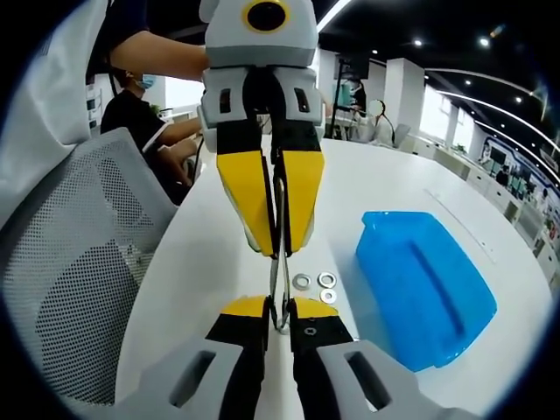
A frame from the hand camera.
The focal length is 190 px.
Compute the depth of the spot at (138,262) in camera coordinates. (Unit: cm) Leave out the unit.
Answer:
19.1
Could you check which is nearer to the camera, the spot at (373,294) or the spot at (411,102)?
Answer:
spot at (373,294)
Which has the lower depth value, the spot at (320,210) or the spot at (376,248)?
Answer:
spot at (376,248)
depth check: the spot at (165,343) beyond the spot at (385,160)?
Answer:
No.
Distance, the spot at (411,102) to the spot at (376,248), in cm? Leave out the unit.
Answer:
450.0
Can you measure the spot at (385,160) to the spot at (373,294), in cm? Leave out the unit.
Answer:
56.2
